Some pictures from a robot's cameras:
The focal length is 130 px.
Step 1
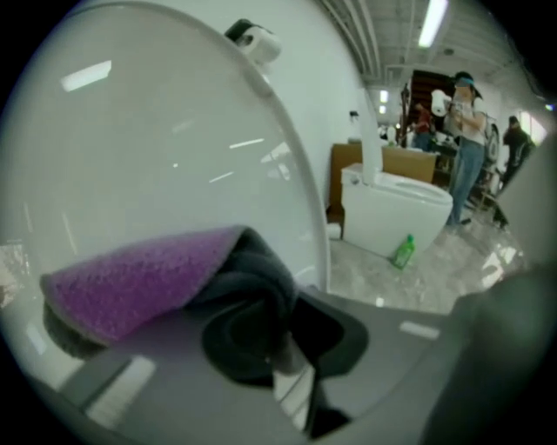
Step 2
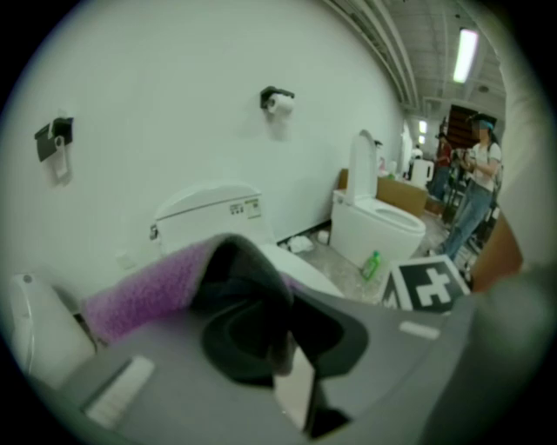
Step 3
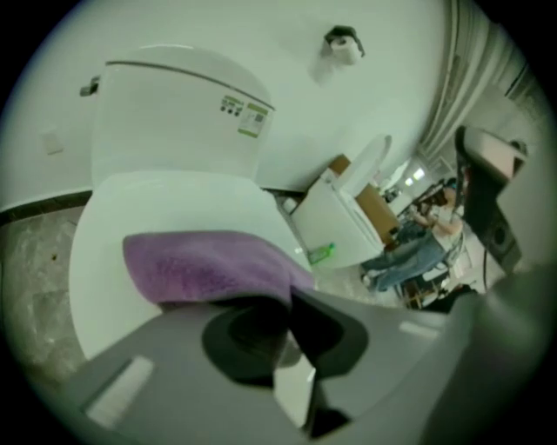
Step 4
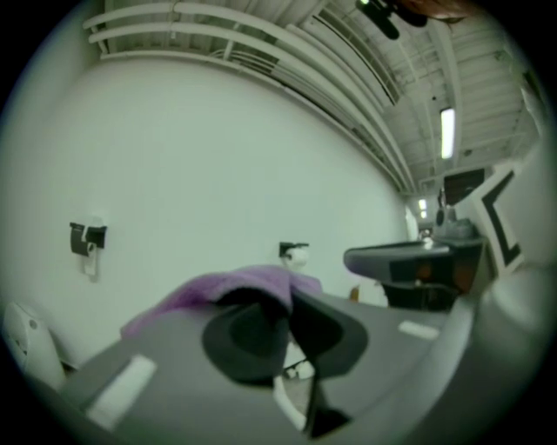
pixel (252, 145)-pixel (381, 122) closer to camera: pixel (252, 145)
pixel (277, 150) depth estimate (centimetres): 81.2
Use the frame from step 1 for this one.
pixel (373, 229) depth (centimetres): 68.7
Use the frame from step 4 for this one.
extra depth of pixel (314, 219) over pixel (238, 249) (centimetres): 28.1
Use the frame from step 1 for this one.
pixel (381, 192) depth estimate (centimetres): 56.3
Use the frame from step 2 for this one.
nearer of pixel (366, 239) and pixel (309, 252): pixel (366, 239)
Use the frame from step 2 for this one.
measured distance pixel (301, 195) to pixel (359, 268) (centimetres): 73.2
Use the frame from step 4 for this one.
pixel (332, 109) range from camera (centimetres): 112.2
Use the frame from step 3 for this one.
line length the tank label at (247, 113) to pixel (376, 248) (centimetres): 91.7
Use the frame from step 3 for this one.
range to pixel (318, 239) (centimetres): 93.1
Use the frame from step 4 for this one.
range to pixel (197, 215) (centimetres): 55.5
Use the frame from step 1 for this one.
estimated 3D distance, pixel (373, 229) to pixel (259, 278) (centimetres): 84.1
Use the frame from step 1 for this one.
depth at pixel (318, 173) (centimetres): 85.1
